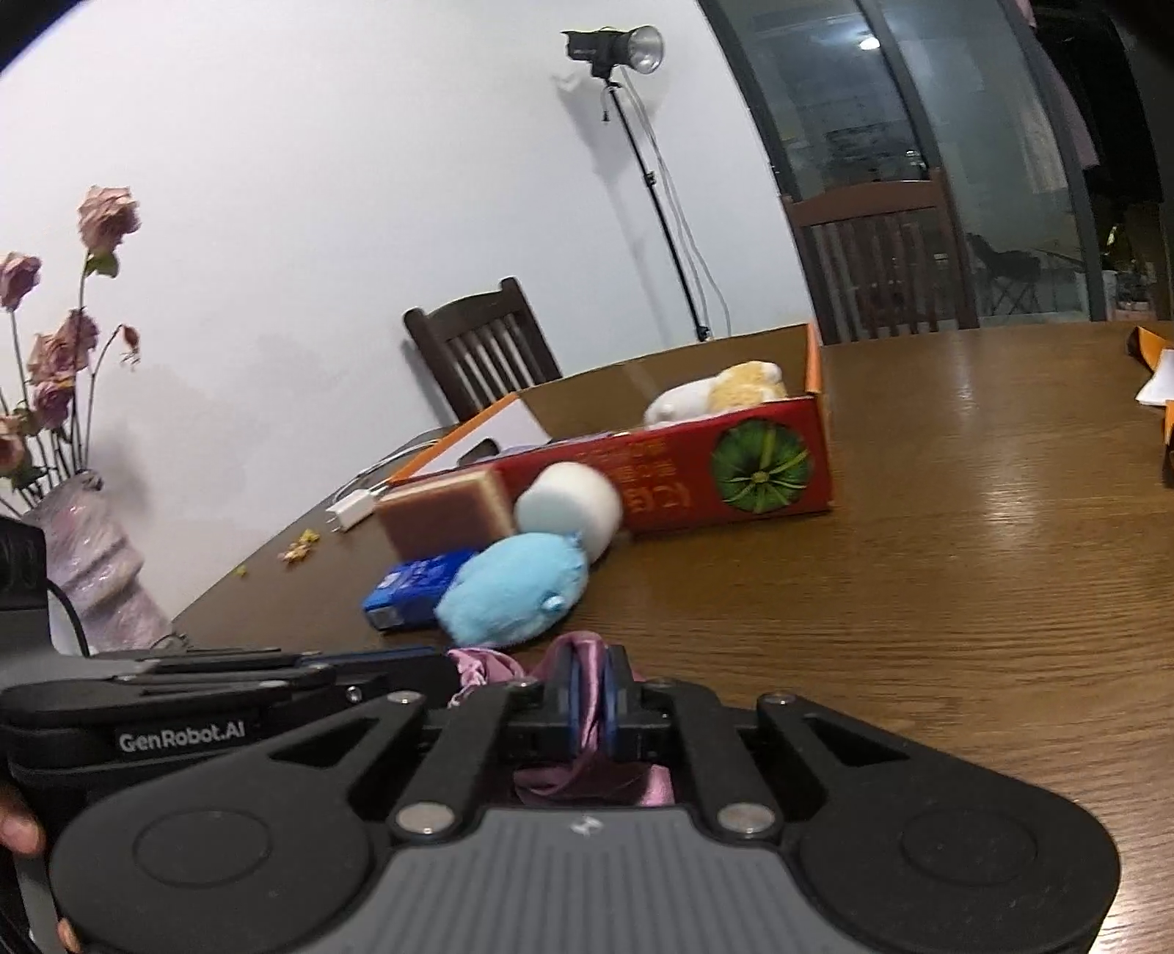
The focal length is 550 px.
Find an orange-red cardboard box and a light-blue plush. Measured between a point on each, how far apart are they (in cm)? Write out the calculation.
Orange-red cardboard box: pixel (756, 461), depth ≈ 29.1 cm
Light-blue plush: pixel (527, 581), depth ≈ 28.1 cm
Gap across the image ≈ 14.0 cm
Depth gap = 29.1 − 28.1 = 1.0 cm
Total distance = √(gap across the image² + depth gap²) = √(14.0² + 1.0²) = 14.0 cm
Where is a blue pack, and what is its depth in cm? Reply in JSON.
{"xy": [405, 601], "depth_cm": 33.1}
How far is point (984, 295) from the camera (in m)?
1.503
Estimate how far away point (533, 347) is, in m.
1.268
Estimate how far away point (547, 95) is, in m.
1.463
